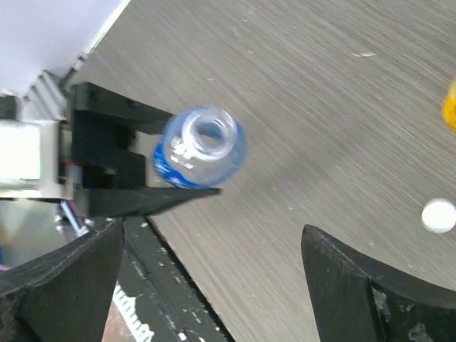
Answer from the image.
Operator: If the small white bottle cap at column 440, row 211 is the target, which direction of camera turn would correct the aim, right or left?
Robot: right
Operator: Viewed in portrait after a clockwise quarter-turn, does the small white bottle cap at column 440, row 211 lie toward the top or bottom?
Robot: bottom
